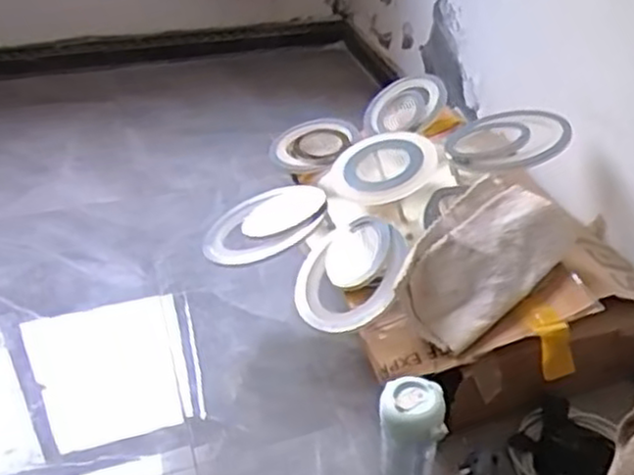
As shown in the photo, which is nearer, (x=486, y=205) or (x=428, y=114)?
(x=486, y=205)

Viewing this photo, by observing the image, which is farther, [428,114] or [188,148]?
[188,148]

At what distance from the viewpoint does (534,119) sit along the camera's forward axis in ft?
4.116

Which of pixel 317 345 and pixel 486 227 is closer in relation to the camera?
pixel 486 227

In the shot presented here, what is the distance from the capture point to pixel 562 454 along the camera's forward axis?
107.0 cm

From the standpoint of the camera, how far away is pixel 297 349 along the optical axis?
4.296 ft

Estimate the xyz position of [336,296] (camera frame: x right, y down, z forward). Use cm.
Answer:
(3.2, 9.0, 111.2)

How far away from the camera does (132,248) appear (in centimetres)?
150.2

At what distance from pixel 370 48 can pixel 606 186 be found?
38.84 inches

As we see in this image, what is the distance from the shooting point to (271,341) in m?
1.329

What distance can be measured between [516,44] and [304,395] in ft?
2.918

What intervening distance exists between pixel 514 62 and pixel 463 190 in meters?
0.542

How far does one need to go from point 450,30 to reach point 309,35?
70.3cm

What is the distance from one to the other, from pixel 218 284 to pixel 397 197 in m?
0.438

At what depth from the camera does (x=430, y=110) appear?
1327 mm

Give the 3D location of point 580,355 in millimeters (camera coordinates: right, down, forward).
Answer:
(418, 187, 1118)

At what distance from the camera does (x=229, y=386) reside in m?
1.248

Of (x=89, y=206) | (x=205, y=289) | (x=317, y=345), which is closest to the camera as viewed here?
(x=317, y=345)

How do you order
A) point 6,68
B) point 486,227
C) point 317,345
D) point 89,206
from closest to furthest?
point 486,227
point 317,345
point 89,206
point 6,68

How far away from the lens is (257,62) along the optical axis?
217.5 cm

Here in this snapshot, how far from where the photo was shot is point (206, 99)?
6.467 feet

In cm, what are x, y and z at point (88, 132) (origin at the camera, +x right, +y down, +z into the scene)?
(-57.5, -26.8, 186.2)

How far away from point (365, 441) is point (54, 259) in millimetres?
744
